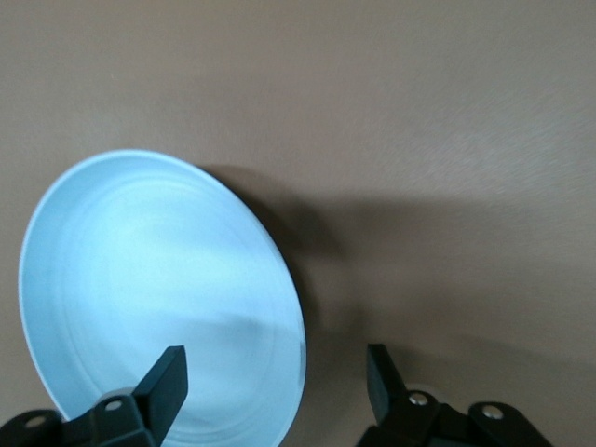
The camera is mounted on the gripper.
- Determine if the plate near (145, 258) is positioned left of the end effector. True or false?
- True
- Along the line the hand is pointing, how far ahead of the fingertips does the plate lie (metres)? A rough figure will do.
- 0.08 m from the fingertips.
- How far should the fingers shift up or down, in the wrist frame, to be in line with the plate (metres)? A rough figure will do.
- 0.03 m up in the wrist view.
